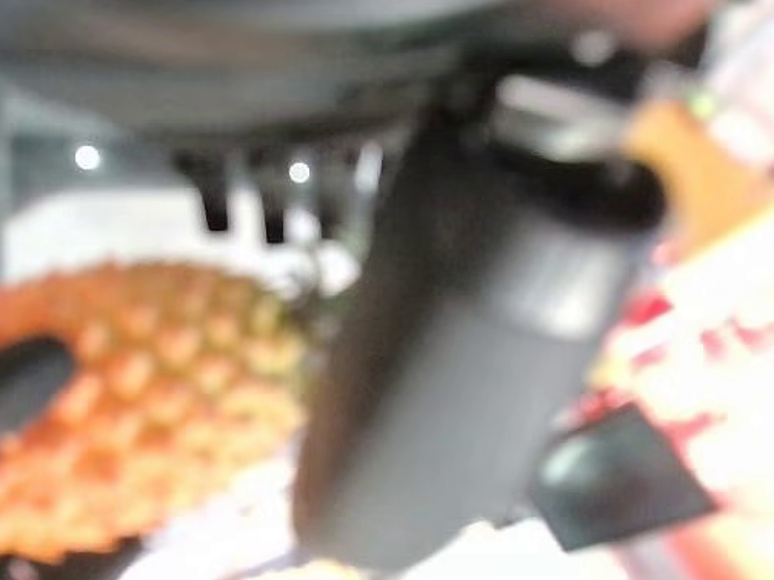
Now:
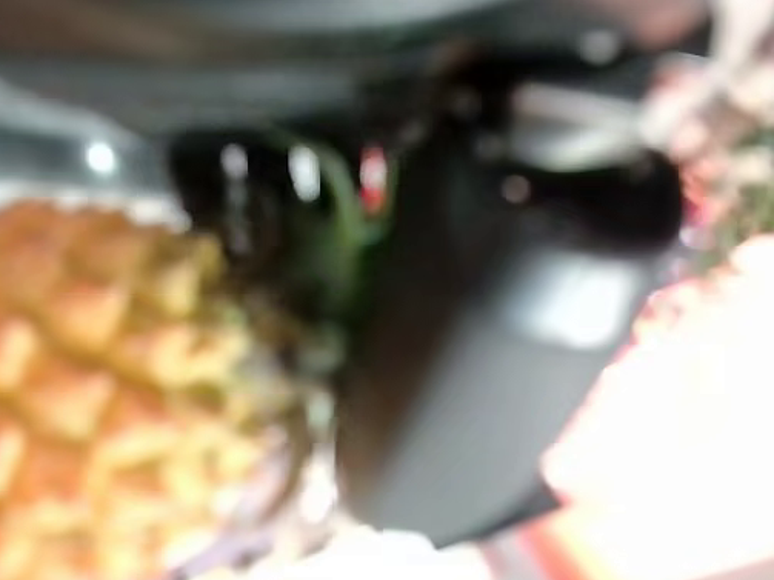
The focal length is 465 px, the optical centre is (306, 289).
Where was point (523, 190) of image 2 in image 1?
on the gripper
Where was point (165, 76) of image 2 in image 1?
on the gripper
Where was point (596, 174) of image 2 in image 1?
on the gripper
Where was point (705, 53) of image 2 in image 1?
on the gripper
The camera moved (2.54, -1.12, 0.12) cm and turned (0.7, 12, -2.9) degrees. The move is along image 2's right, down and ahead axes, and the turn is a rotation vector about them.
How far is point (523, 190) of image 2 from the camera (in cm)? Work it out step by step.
In image 1: it moves with the camera, so can't triangulate
Depth ≈ 4.6 cm
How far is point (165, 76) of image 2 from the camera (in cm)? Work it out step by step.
In image 1: it moves with the camera, so can't triangulate
Depth ≈ 5.1 cm
